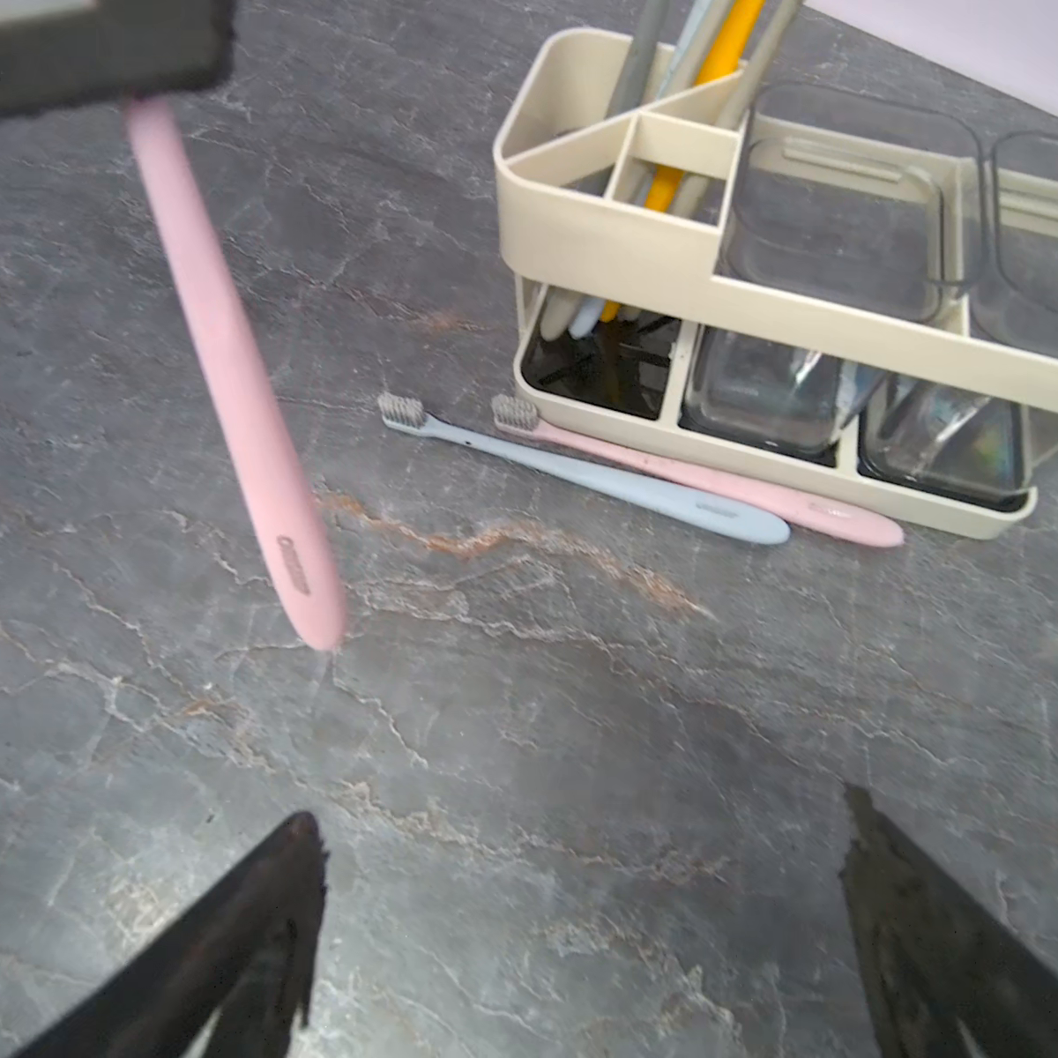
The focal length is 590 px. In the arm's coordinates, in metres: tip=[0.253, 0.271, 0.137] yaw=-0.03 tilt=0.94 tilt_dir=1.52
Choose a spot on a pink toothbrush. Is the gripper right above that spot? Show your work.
Pink toothbrush: at (849, 523)
Spot straight below the gripper: (569, 846)
Error right in the picture: about 0.118 m
Error up in the picture: about 0.117 m
Picture right, in the arm's axes = (cos(yaw), sin(yaw)) = (cos(-0.03), sin(-0.03)) = (1.000, -0.030)
Picture up, in the arm's axes = (-sin(yaw), cos(yaw)) = (0.030, 1.000)
Move = error right * picture right + error up * picture up = 0.118 * (1.000, -0.030) + 0.117 * (0.030, 1.000) = (0.122, 0.113) m
Goal = tip + move = (0.253, 0.271) + (0.122, 0.113) = (0.375, 0.384) m
Length of the move = sqrt(0.122^2 + 0.113^2) = 0.166 m
Lined up (within 0.02 m)? 0.166 >= 0.02, so no
